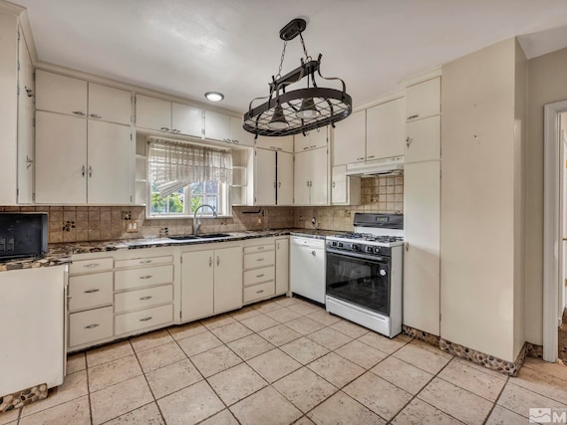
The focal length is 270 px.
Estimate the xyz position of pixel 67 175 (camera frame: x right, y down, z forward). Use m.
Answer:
(-2.06, -0.35, 2.44)

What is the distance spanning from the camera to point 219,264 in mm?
3153

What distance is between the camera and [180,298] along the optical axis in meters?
2.85

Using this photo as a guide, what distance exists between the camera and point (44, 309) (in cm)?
176

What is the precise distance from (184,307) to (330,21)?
9.62 ft

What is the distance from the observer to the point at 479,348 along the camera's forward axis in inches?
90.9

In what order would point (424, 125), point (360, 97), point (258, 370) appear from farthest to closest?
point (360, 97)
point (424, 125)
point (258, 370)

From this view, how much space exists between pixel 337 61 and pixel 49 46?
2425 millimetres

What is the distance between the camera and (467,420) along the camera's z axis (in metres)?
1.70

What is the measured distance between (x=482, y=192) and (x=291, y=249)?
2.29 meters

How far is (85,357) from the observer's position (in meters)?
2.24

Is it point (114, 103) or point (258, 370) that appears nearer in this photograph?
point (258, 370)

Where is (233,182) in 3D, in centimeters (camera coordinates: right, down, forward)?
(-77, -45, 402)

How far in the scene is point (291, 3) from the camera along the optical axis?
1716 millimetres

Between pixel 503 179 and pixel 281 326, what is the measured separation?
2.42 m

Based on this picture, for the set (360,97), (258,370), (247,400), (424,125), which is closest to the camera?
(247,400)

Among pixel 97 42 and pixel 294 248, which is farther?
pixel 294 248

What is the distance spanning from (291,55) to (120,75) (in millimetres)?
1712

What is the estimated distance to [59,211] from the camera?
2.62 meters

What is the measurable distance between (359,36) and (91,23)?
6.47 ft

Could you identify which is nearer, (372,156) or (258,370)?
(258,370)

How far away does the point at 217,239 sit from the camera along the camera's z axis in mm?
3125

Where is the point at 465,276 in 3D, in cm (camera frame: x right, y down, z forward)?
(157, 55, 239)
